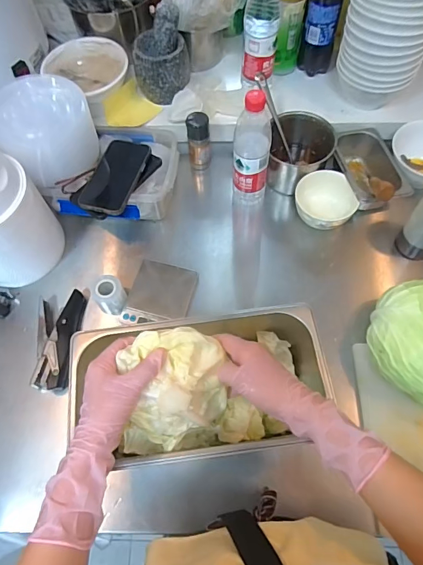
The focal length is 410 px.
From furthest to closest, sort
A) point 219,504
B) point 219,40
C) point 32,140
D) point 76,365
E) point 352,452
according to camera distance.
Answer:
point 219,40, point 32,140, point 219,504, point 76,365, point 352,452

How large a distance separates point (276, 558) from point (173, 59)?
796mm

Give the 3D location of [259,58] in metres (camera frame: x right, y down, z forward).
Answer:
(0.092, -0.429, 0.785)

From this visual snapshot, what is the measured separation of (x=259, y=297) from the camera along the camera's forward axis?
3.012ft

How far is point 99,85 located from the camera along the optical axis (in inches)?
31.13

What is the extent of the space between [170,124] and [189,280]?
341mm

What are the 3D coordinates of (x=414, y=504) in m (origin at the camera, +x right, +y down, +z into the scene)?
(0.176, 0.193, 0.355)

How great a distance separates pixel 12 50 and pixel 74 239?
375mm

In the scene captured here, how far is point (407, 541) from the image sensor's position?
35.2cm

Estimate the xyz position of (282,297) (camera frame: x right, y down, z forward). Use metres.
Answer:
(0.157, 0.032, 0.901)

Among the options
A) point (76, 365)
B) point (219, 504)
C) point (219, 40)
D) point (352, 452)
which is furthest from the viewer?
point (219, 40)

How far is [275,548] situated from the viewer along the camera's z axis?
0.396 meters

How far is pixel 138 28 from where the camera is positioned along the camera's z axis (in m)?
0.893

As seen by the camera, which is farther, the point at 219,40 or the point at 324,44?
the point at 219,40

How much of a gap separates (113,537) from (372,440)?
63.9 centimetres

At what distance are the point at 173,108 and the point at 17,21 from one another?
1.071 ft

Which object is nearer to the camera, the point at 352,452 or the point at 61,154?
the point at 352,452

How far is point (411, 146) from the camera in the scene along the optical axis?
83.7 centimetres

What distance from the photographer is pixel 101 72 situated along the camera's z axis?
0.803 metres

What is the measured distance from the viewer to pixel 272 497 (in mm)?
458

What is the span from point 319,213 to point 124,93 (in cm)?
47.3

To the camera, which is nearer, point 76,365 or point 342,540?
point 342,540

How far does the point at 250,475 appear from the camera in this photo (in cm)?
61.1
